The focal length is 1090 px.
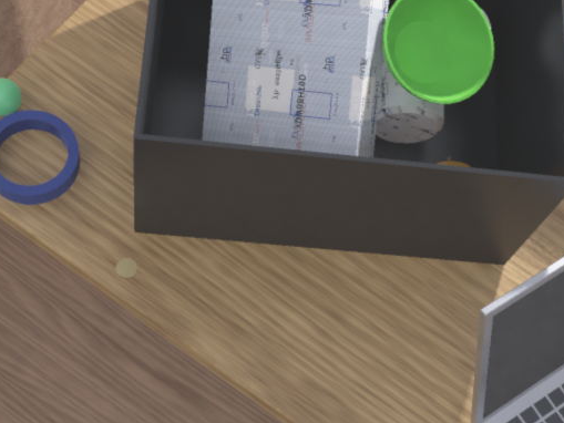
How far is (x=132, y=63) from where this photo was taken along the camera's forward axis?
1.225m

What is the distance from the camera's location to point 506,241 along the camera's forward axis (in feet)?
3.679

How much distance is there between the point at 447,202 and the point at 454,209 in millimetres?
20

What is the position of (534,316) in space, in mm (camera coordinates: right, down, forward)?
(236, 98, 1008)

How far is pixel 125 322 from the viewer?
1979mm

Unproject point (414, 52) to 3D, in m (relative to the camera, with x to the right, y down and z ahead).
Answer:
(0.135, -0.161, 1.101)

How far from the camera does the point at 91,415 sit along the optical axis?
6.259 ft

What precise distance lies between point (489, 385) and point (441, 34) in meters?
0.358

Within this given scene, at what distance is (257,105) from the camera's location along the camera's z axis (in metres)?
1.072

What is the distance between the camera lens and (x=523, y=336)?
102.1cm

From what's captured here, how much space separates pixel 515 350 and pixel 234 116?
35.6 cm

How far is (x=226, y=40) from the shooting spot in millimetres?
1077

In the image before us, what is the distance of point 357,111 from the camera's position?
103.5 cm
